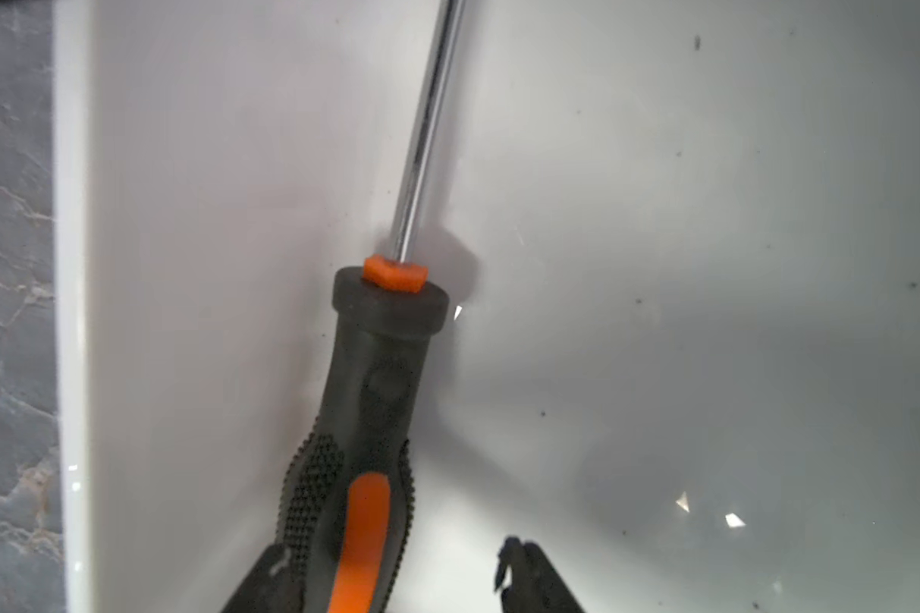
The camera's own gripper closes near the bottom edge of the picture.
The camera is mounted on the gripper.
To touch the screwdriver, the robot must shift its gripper 11 mm to the left, 1 mm up and 13 mm forward.
